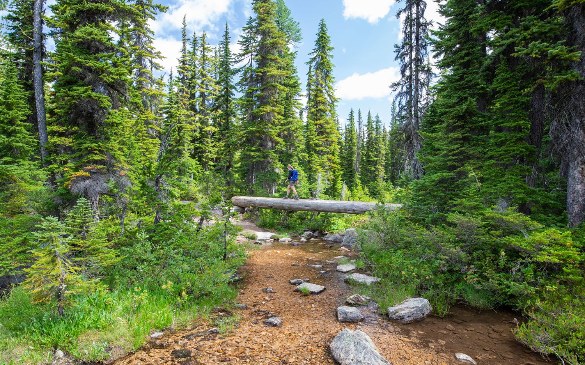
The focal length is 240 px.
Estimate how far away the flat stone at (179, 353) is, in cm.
414.1
